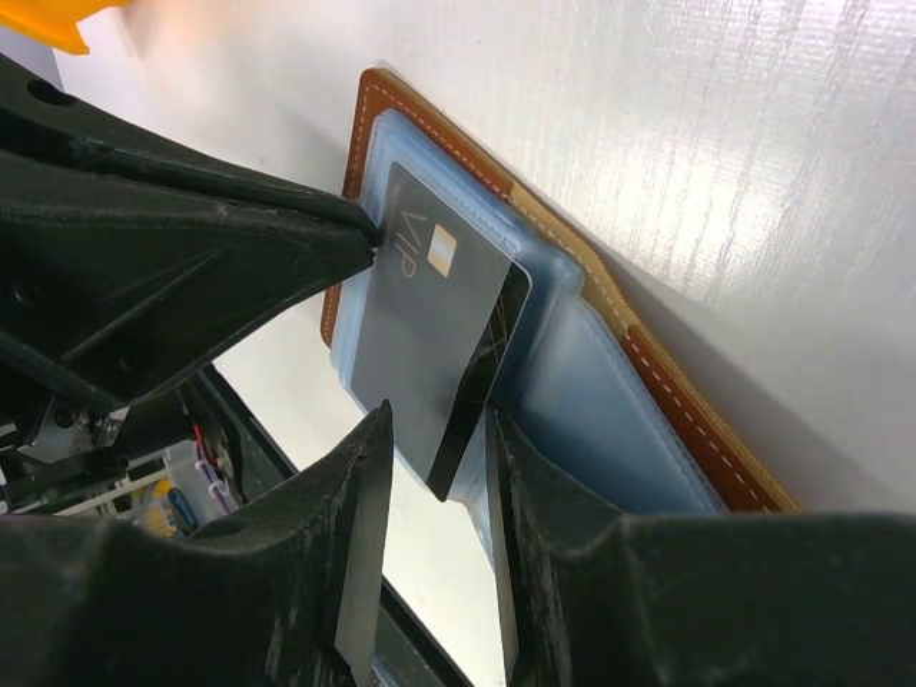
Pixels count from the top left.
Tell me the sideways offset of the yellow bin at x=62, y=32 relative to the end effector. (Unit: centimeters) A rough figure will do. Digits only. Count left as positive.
19
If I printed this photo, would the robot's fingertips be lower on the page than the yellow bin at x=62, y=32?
yes
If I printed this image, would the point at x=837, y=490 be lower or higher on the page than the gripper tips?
lower
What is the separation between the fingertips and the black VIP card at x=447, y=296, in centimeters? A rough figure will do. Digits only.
3
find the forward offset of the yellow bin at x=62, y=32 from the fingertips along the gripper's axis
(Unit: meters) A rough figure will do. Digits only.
0.22
